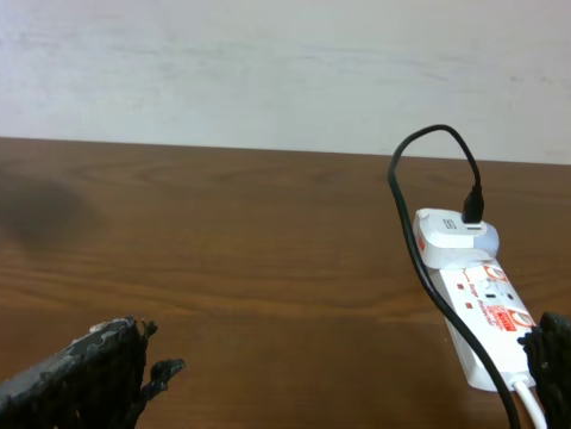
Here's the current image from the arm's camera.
How far must you still advance to be level with the socket at (477, 299)?
A) 6.6 centimeters B) 18.2 centimeters C) 11.0 centimeters
Answer: B
Does the socket at (477, 299) lie on the left-hand or right-hand side of the gripper?
A) right B) left
Answer: A
Along the gripper's pointing direction, how far is the fingertip plane from the adapter at (453, 231)?
A) 14.2 centimeters B) 22.7 centimeters
Answer: B
Should the hand be moved left or right to match up with the adapter at (453, 231)?
A) left B) right
Answer: B
